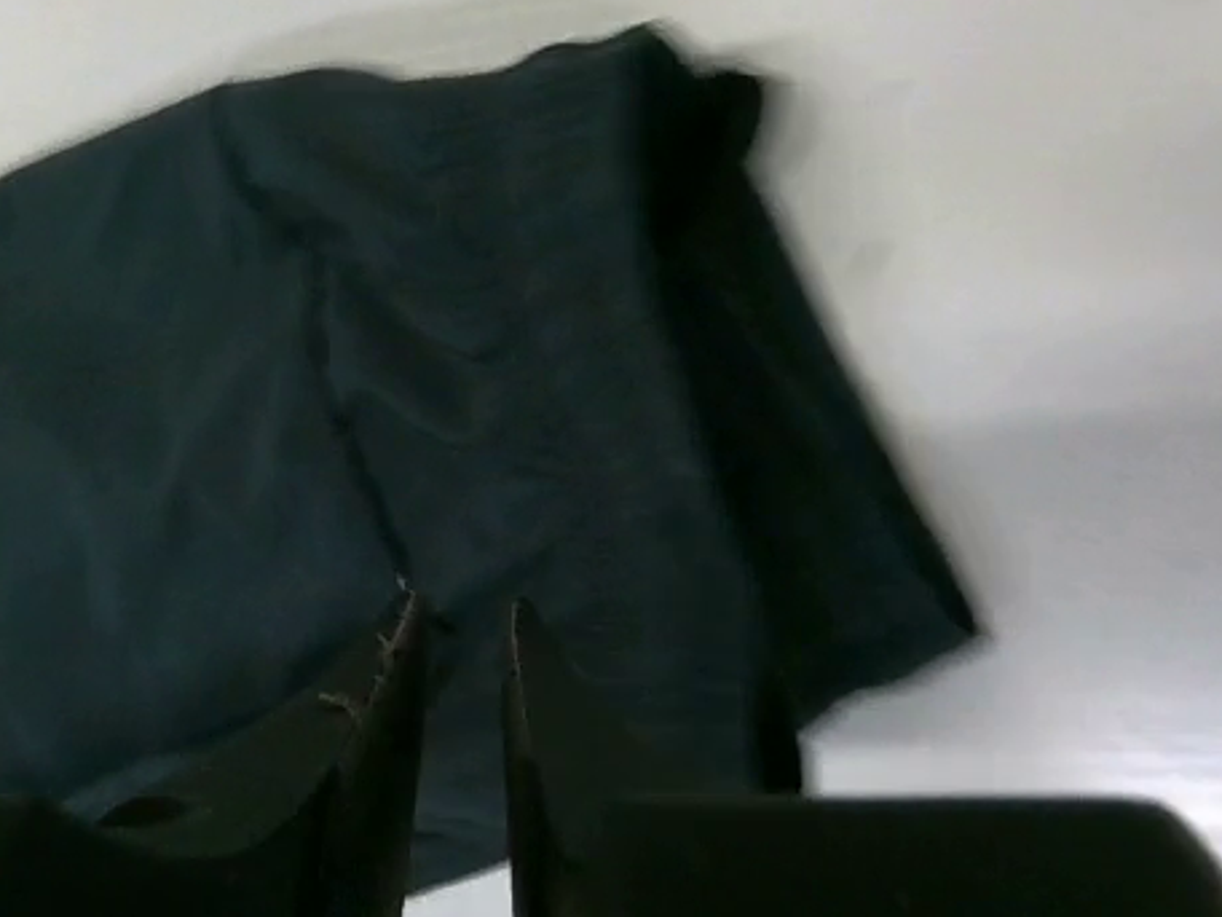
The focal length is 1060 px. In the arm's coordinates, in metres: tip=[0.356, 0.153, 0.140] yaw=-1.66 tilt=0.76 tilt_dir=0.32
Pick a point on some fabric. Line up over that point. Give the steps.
Fabric: pixel (296, 443)
Where the gripper would land: (638, 492)
Offset right in the image: about -0.090 m
Offset up in the image: about 0.007 m
Image right, in the arm's axes = (cos(yaw), sin(yaw)) = (cos(-1.66), sin(-1.66)) = (-0.089, -0.996)
Image up, in the arm's axes = (-sin(yaw), cos(yaw)) = (0.996, -0.089)
Move = offset right * image right + offset up * image up = -0.090 * (-0.089, -0.996) + 0.007 * (0.996, -0.089) = (0.015, 0.089) m
Target = tip + move = (0.356, 0.153) + (0.015, 0.089) = (0.371, 0.242) m
Distance to move = sqrt(0.015^2 + 0.089^2) = 0.090 m
Lined up before the move (within 0.02 m)? 0.090 >= 0.02, so no
